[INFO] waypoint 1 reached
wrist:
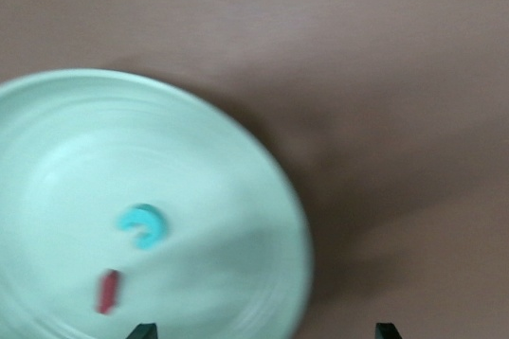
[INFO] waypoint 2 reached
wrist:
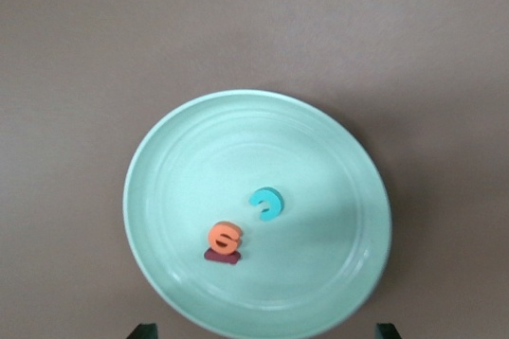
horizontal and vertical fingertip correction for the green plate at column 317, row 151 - 1.1 inches to the right, 3.3 inches up
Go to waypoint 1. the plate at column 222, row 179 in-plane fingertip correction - 1.0 inches to the left, 2.6 inches up
